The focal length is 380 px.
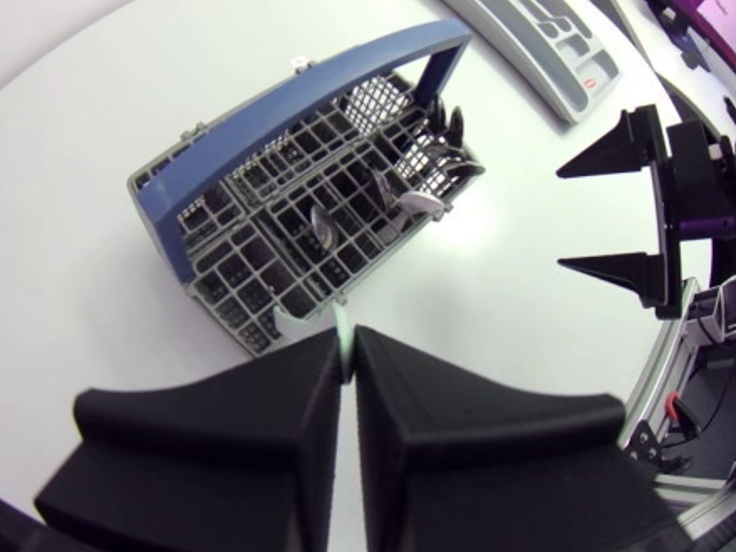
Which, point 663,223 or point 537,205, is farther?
point 537,205

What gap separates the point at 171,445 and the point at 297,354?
0.150 feet

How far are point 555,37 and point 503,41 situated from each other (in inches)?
4.96

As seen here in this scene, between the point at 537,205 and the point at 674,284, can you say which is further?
the point at 537,205

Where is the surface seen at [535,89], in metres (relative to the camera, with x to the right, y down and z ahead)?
(0.259, -0.274, 0.485)

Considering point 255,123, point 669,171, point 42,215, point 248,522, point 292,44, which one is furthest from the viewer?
point 292,44

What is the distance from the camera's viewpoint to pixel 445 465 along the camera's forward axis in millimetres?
41

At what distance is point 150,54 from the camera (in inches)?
13.63

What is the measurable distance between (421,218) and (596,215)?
0.355 m

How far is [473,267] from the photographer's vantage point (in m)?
0.391

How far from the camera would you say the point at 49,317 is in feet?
0.887

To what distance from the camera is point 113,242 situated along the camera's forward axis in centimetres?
30.3

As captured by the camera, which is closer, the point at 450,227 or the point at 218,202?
the point at 218,202

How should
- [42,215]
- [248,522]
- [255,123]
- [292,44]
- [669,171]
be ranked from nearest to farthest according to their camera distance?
[248,522] → [255,123] → [669,171] → [42,215] → [292,44]

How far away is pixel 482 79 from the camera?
18.06 inches

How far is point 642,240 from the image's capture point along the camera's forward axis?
484 millimetres

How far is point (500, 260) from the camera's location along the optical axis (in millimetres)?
402

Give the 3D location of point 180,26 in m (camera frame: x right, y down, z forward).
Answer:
(-0.239, -0.315, 0.364)

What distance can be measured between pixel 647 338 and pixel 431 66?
1.622ft

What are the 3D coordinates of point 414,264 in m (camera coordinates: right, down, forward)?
(0.047, -0.011, 0.375)

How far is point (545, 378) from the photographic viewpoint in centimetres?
38.9

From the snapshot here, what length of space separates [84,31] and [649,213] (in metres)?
0.910

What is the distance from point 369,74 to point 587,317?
1.349ft
